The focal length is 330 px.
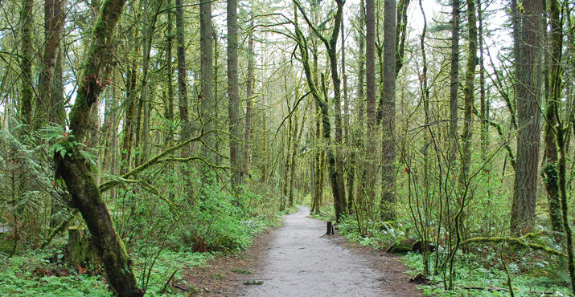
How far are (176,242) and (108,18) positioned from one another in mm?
4803

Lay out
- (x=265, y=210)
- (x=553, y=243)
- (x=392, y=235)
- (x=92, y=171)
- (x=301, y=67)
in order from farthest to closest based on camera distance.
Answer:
1. (x=301, y=67)
2. (x=265, y=210)
3. (x=392, y=235)
4. (x=553, y=243)
5. (x=92, y=171)

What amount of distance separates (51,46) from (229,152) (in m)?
7.36

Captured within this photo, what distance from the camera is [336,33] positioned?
44.0ft

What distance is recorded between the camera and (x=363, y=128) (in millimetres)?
10336

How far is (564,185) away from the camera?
332 centimetres

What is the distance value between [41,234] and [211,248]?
3.20 metres

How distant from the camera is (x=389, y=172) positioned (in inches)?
400

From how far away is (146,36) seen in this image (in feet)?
27.7

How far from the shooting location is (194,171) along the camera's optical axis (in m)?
6.79

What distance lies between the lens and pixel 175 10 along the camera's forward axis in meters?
10.2

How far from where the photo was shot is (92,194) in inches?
131

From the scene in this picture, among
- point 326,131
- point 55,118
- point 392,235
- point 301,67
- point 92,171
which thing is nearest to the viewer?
point 92,171

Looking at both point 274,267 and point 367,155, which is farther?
point 367,155

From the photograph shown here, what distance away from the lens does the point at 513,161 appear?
35.2 feet

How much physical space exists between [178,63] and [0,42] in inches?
155

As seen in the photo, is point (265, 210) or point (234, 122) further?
point (265, 210)

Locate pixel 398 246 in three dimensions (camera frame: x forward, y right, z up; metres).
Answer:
(7.87, 2.64, -2.33)

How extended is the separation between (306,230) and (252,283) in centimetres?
872

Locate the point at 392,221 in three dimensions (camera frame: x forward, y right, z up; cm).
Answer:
(988, 315, -218)

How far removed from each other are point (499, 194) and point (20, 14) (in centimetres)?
893

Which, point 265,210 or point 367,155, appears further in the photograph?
point 265,210

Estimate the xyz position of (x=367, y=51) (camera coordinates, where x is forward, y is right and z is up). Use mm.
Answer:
(12594, 3065, 3693)
